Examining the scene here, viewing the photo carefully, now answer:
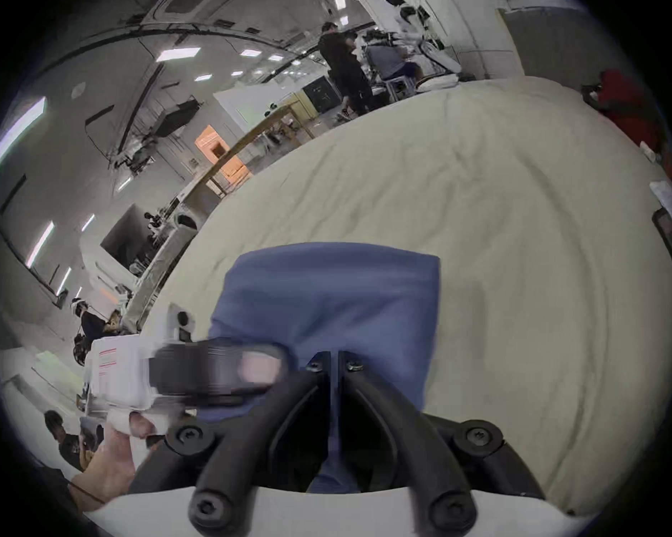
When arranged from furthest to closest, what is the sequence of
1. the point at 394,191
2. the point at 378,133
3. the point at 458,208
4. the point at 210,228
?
1. the point at 210,228
2. the point at 378,133
3. the point at 394,191
4. the point at 458,208

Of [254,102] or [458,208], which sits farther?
[254,102]

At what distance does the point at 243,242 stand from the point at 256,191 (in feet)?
1.341

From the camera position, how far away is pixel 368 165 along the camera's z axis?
0.348 m

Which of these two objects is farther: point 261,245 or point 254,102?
point 254,102

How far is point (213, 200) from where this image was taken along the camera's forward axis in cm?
248.2

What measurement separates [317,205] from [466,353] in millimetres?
315

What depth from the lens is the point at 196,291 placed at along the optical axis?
0.449 m

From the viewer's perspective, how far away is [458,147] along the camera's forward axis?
0.246 m

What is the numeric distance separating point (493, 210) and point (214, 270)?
544 mm

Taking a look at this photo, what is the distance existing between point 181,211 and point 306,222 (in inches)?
111.12

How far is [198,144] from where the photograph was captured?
5480 mm

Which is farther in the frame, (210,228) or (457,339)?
(210,228)

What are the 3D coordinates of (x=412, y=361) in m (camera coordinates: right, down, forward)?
(0.048, 0.058, 0.112)

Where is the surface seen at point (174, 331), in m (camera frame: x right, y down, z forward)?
(-0.148, 0.057, 0.141)

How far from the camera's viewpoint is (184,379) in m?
0.099

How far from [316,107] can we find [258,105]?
2.156m

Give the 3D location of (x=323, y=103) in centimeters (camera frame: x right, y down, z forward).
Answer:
(-43.9, -602.5, 583.5)

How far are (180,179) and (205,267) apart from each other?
8.329 meters

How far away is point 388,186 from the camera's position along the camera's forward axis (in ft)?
0.891

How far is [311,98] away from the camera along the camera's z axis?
567.0cm

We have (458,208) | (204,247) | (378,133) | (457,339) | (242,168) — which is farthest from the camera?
(242,168)

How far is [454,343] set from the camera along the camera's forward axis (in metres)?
0.119
